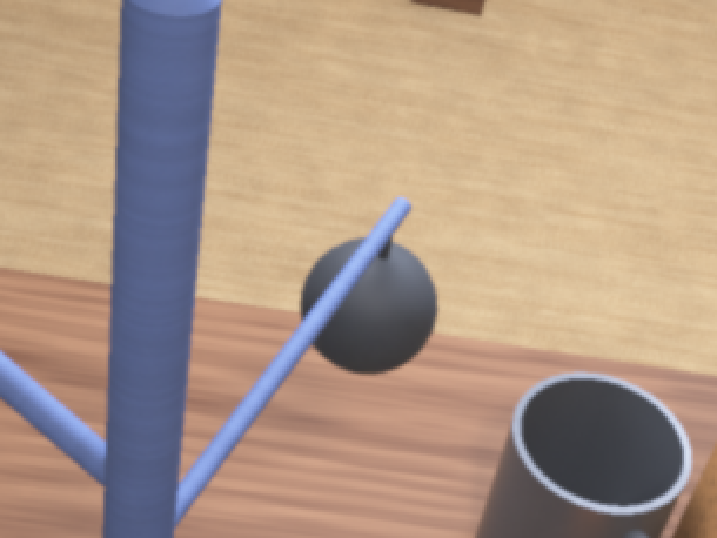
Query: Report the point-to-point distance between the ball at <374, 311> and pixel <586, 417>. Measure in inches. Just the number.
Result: 8.8
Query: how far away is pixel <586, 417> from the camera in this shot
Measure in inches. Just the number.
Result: 22.6
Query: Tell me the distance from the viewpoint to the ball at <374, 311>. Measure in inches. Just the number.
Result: 14.9
